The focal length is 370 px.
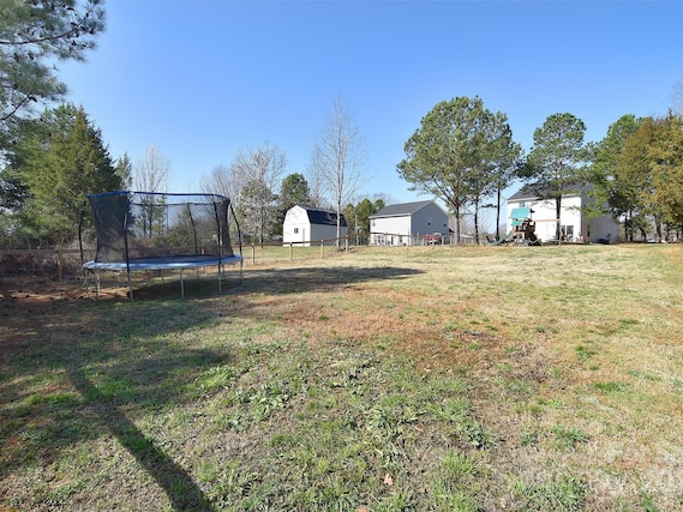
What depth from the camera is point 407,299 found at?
673 centimetres

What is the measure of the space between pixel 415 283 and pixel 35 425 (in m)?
7.26

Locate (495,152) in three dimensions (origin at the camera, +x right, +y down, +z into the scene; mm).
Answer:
(9393, -6313, 22518)

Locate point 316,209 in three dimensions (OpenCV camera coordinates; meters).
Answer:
(-2.38, -4.47, 35.42)

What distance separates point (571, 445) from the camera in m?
2.27

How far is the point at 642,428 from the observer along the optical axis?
7.96 feet

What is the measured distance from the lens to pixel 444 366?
3.52m

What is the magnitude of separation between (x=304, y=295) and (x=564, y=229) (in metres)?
29.0

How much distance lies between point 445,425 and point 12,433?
2.88 m

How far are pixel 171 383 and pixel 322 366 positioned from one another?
132cm

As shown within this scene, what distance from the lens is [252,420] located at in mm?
2610

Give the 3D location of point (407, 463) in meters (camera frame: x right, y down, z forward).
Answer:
(0.38, 1.20, 2.14)

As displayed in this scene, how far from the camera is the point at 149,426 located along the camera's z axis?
2542mm

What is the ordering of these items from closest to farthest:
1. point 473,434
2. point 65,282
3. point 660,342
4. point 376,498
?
point 376,498 → point 473,434 → point 660,342 → point 65,282

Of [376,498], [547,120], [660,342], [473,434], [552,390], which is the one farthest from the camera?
[547,120]

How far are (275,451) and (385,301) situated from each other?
4471 mm

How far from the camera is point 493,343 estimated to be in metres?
4.18

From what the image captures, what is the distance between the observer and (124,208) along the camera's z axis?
7980 millimetres

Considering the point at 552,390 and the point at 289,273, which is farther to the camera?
the point at 289,273

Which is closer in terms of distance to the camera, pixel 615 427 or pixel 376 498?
pixel 376 498

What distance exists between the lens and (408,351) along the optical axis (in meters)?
3.92

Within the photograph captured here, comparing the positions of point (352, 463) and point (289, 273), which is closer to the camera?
point (352, 463)

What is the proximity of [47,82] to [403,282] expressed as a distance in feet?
24.2
